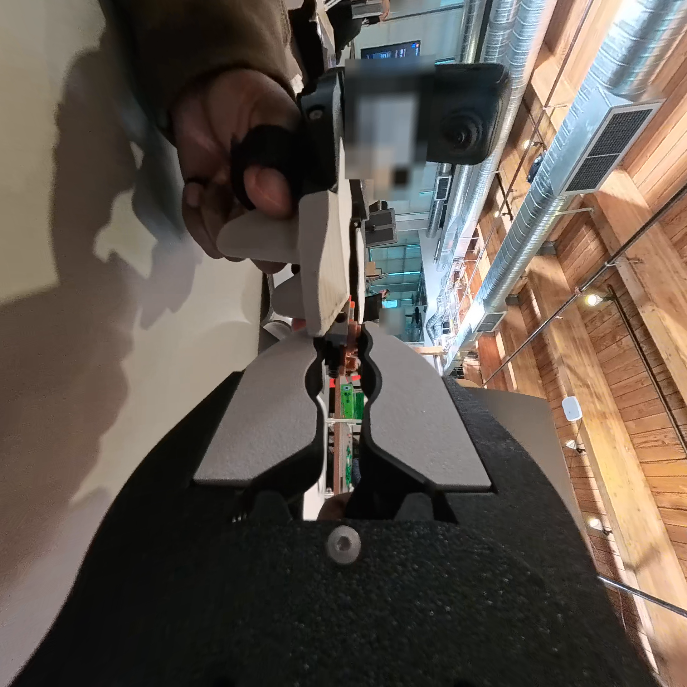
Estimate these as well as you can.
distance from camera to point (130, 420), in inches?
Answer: 6.1 inches
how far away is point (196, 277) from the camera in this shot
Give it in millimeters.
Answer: 218 millimeters
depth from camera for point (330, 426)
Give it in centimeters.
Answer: 191.7 centimeters
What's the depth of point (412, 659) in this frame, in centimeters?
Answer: 3.9 centimeters
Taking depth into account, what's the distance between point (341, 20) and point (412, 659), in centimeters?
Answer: 447.4 centimeters
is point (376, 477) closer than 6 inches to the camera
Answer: Yep
